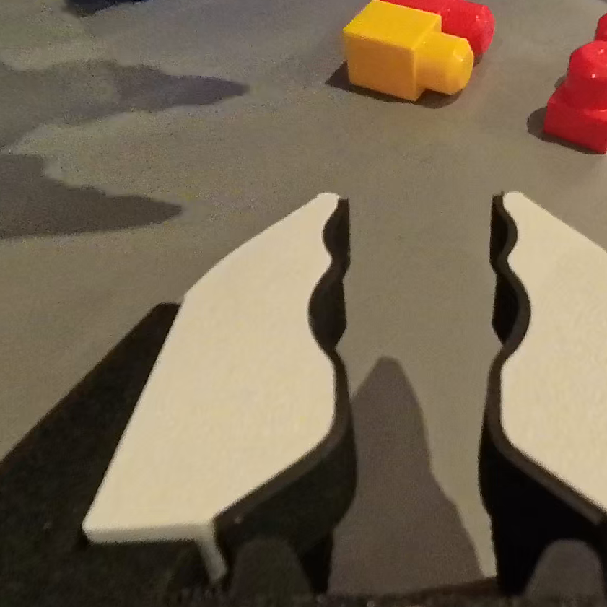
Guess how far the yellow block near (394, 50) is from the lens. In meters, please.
0.258
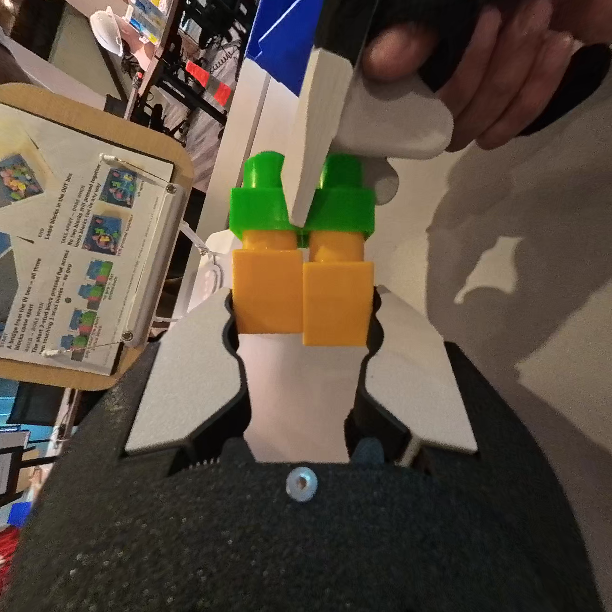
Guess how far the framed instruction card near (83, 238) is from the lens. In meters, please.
0.313
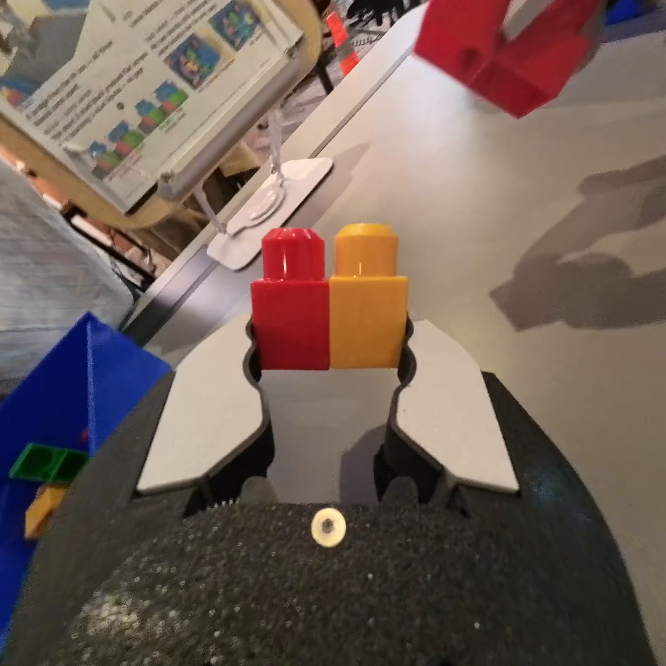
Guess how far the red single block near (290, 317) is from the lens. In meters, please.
0.113
